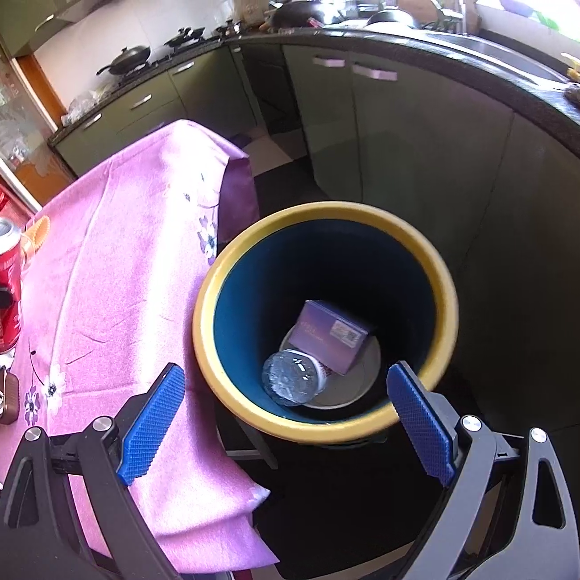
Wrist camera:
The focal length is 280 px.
Q: Which of these is closer to the viewer: the bin or the purple box?
A: The bin.
Q: Quick check: the purple box wider than 5 centimeters? True or false?
A: True.
